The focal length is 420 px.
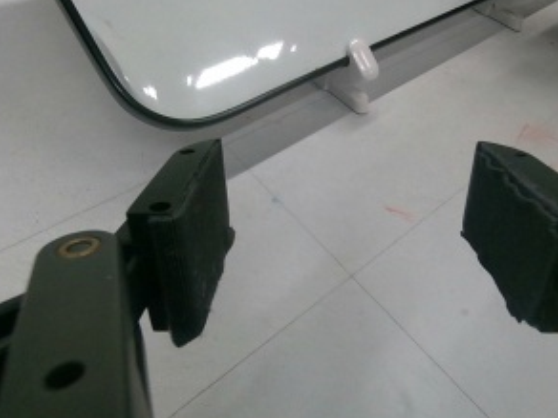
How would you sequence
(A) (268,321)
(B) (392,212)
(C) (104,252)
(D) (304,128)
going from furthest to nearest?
(D) (304,128), (B) (392,212), (A) (268,321), (C) (104,252)

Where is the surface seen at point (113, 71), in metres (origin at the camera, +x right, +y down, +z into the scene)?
(-0.061, -0.052, 0.163)

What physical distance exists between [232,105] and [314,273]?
8.0cm

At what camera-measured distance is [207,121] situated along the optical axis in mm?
178

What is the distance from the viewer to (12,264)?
170mm

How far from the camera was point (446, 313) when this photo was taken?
6.35 inches

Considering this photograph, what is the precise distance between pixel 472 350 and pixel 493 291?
3.0cm

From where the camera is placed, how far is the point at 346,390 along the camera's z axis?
14.3 cm

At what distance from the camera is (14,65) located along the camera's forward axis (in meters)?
0.243

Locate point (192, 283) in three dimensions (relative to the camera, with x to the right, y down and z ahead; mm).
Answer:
(-17, 15, 86)

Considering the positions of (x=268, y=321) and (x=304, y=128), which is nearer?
(x=268, y=321)

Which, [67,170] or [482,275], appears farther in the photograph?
[67,170]

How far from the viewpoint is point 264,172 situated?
0.203m

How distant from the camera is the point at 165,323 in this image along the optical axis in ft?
0.294

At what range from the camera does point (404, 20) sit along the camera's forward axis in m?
0.227

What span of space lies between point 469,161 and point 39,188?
20.9 cm

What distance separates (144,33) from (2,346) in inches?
5.25

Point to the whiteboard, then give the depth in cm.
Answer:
(251, 29), 18.8 cm
